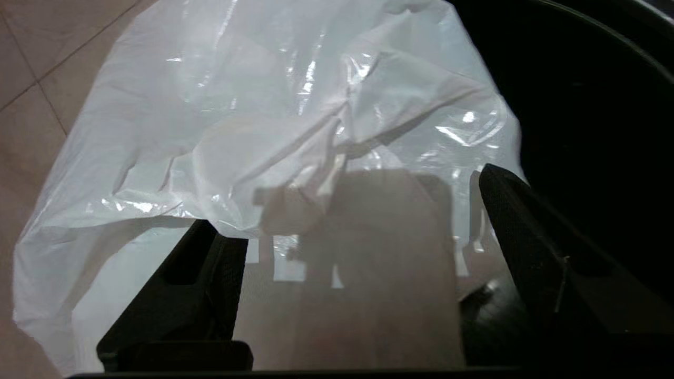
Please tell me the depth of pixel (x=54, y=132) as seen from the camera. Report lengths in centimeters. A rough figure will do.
50 cm or so.
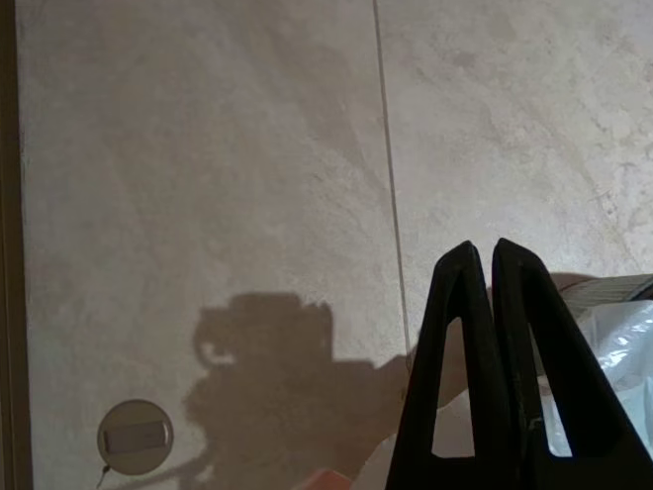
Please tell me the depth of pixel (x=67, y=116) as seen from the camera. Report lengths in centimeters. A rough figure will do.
59 cm or so.
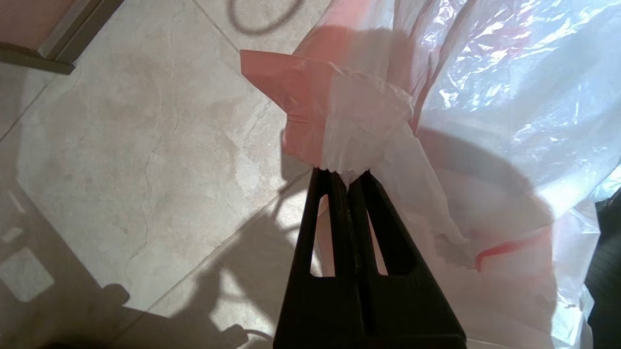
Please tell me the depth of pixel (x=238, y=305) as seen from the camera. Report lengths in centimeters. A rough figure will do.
45 cm or so.
